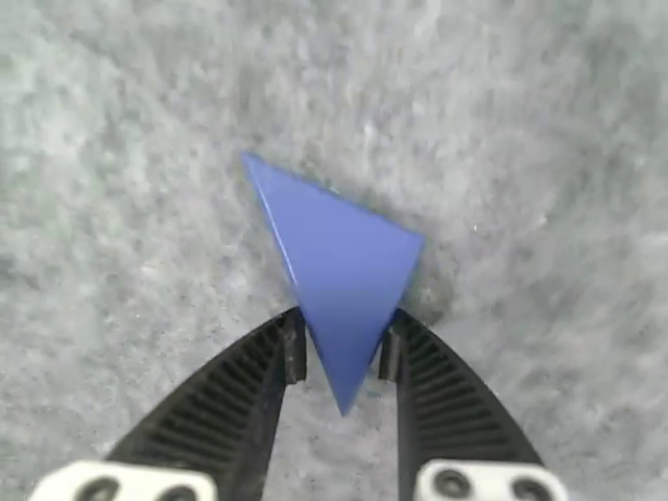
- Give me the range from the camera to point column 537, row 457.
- Approximately 8.0 centimetres.
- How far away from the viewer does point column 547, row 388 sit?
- Approximately 14.5 centimetres.
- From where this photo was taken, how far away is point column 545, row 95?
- Approximately 11.6 centimetres.
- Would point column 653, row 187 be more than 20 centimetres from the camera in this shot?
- No.
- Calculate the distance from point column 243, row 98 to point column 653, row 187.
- Approximately 10.9 centimetres.
